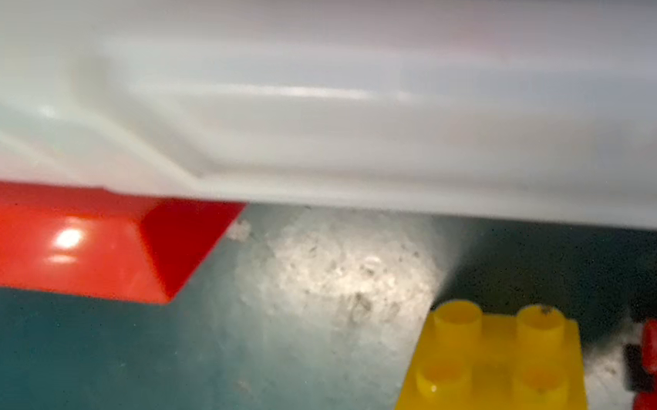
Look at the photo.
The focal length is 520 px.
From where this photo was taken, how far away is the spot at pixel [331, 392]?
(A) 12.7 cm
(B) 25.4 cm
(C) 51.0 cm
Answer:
(A) 12.7 cm
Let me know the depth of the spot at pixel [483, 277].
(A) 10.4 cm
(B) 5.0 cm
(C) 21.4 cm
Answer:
(A) 10.4 cm
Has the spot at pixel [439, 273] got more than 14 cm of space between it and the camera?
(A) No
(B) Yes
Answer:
(A) No
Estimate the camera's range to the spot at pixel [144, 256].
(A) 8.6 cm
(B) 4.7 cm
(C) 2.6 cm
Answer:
(A) 8.6 cm
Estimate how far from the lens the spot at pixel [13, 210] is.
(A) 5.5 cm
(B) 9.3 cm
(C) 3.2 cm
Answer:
(B) 9.3 cm
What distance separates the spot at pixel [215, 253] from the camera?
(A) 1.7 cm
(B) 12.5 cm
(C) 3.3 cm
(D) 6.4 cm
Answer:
(B) 12.5 cm
